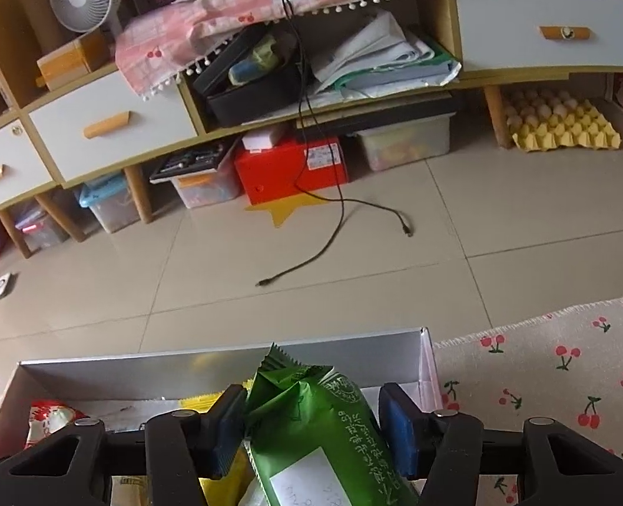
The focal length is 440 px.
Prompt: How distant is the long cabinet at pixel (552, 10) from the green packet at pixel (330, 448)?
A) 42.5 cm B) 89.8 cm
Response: B

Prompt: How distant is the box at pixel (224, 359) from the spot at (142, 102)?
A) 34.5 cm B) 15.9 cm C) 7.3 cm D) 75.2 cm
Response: D

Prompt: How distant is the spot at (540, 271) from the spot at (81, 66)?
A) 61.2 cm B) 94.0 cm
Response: B

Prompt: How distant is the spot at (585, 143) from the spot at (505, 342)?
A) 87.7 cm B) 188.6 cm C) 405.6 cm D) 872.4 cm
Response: A

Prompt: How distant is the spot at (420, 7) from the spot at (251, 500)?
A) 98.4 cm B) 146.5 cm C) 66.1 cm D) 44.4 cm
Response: A

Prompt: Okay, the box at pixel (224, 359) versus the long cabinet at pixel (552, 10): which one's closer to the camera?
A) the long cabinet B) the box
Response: B

